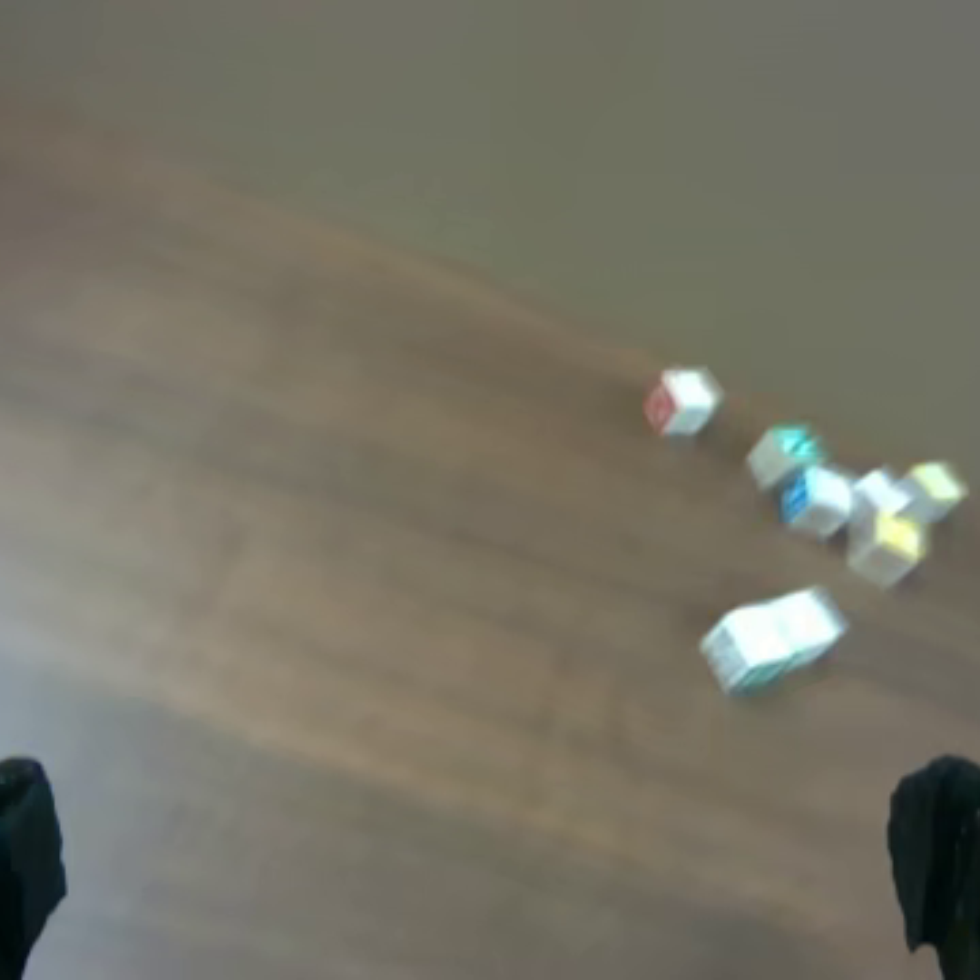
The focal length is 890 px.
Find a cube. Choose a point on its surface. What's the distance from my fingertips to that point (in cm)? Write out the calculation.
Where the fingertips would meet: pixel (481, 805), depth ≈ 9.5 cm
Cube: pixel (771, 638), depth ≈ 43.9 cm
Ahead = object depth - fingertip depth = 43.9 - 9.5 = 34.4 cm
Right of the fingertips ≈ 14.1 cm
Down from the fingertips ≈ 3.9 cm
Distance = sqrt(ahead^2 + right^2 + down^2) = sqrt(34.4^2 + 14.1^2 + 3.9^2) = 37.4 cm
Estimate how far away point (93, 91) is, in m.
0.600
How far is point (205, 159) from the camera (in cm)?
60.4
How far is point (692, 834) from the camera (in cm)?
38.7
